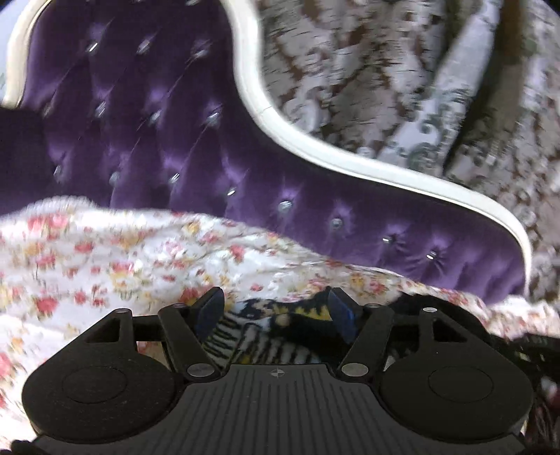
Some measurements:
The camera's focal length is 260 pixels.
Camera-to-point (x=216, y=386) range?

Maybe 0.054 meters.

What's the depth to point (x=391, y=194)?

Its depth is about 0.401 meters.

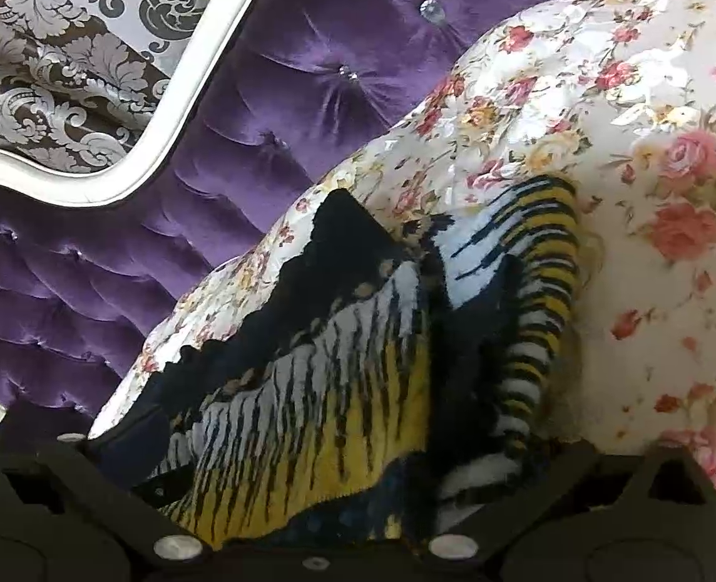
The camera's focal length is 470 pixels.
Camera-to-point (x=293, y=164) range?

Maybe 0.397 meters.

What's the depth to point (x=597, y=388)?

Its depth is about 0.113 meters.

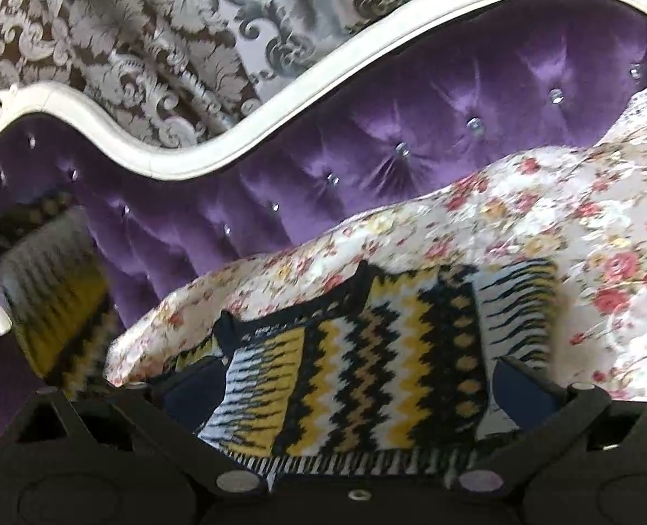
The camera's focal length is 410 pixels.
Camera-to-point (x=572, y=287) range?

Maybe 0.224 meters.

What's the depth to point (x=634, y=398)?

Its depth is about 0.150 meters.

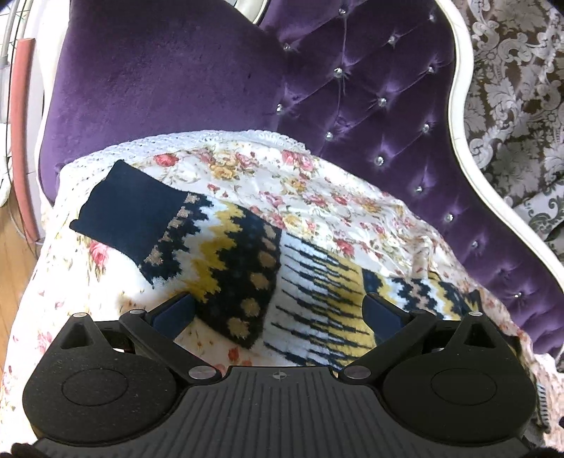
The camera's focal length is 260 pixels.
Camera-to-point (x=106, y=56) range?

Maybe 0.149 meters.

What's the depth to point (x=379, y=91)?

Its depth is about 0.375 meters.

